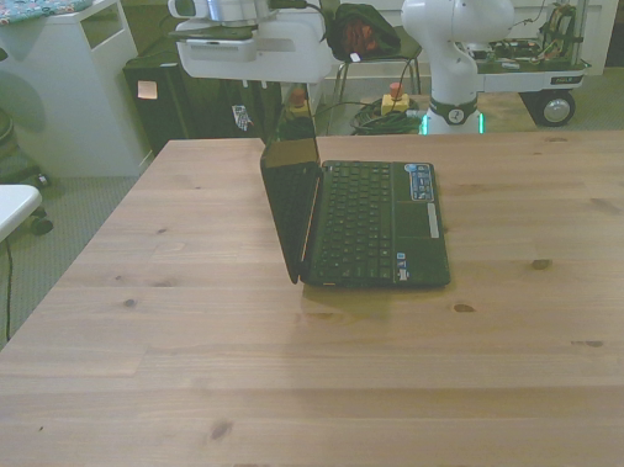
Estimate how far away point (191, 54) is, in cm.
61.2
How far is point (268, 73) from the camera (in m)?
0.588
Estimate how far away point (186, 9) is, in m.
0.563
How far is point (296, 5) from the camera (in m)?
0.545
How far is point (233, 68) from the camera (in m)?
0.601
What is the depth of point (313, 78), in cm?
57.3
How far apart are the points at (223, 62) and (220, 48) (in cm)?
1.7
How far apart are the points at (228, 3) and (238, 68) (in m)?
0.090
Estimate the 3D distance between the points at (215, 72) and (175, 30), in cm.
6.6
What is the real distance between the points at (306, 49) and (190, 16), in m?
0.146
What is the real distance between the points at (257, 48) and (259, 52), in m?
0.005
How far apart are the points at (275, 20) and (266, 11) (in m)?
0.015
